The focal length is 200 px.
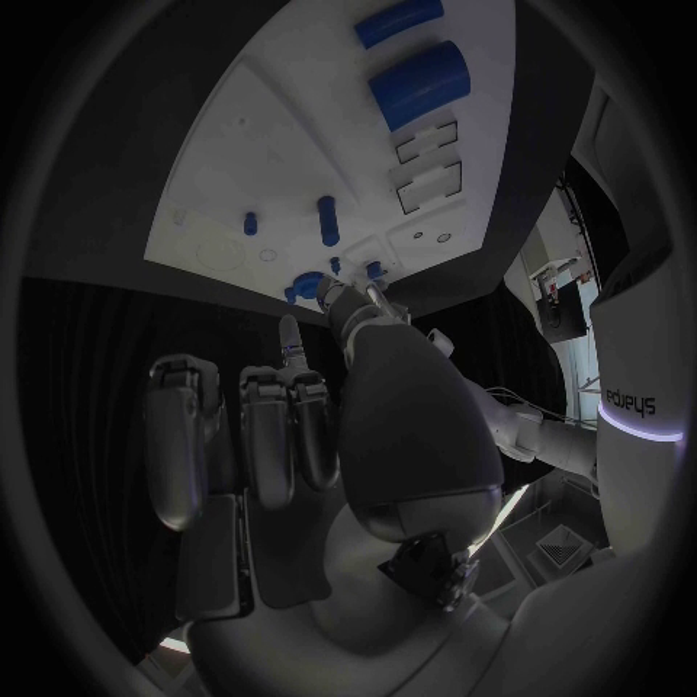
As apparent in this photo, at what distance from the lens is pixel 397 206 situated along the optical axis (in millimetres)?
210

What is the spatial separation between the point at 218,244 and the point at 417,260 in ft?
1.074

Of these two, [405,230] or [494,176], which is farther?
[405,230]

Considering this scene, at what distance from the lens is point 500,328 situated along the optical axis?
4.353 feet

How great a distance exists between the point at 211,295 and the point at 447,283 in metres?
0.576

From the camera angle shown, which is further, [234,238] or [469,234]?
[469,234]

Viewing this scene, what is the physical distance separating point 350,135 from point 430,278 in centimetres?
38.0

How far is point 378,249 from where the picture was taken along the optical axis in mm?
286

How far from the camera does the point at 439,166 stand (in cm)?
14.0

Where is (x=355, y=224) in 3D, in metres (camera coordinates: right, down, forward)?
(0.015, -0.124, 0.229)

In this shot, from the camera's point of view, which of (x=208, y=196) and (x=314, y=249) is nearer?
(x=208, y=196)

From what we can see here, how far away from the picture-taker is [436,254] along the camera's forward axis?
0.327m

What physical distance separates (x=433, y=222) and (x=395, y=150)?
13.4cm

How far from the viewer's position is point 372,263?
31.5 centimetres

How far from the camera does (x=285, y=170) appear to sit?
131 mm

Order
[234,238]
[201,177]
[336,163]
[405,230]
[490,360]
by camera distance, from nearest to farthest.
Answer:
1. [201,177]
2. [336,163]
3. [234,238]
4. [405,230]
5. [490,360]

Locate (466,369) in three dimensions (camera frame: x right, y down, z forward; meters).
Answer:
(1.017, 0.149, 1.418)

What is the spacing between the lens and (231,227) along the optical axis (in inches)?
6.48

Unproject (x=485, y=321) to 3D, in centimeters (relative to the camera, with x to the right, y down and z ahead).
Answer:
(120.0, -17.0, 138.6)

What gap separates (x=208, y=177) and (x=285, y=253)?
5.56 inches

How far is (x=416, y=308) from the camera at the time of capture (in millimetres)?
676

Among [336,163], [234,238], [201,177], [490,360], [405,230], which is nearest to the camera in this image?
[201,177]

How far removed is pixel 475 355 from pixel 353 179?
5.439 feet
